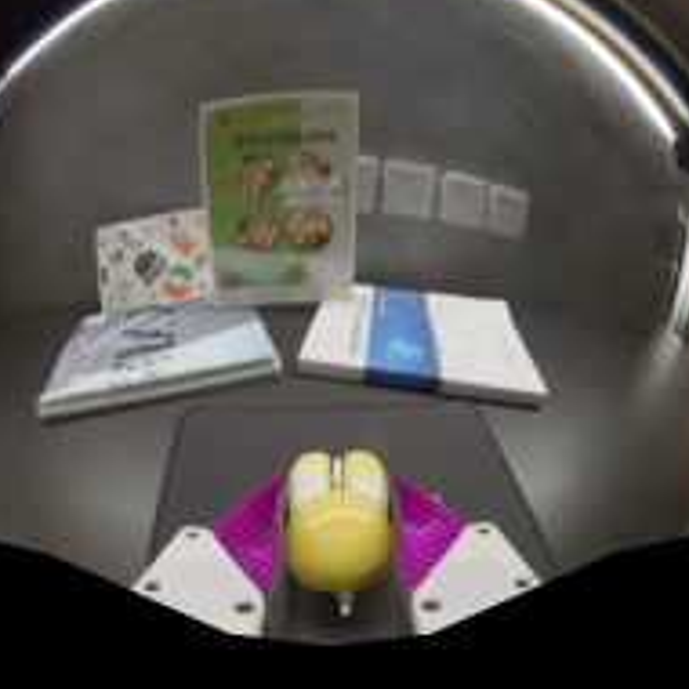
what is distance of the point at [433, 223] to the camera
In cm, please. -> roughly 51.0 cm
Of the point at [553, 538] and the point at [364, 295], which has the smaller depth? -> the point at [553, 538]
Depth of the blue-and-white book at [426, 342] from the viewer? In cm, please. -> roughly 39.0 cm
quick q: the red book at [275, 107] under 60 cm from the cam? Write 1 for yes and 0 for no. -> This image doesn't seem to have a red book in it.
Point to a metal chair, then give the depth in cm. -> I'd need a view that shows the metal chair, and this one doesn't.
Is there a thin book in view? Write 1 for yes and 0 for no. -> 1
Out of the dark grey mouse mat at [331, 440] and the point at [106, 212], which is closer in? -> the dark grey mouse mat at [331, 440]
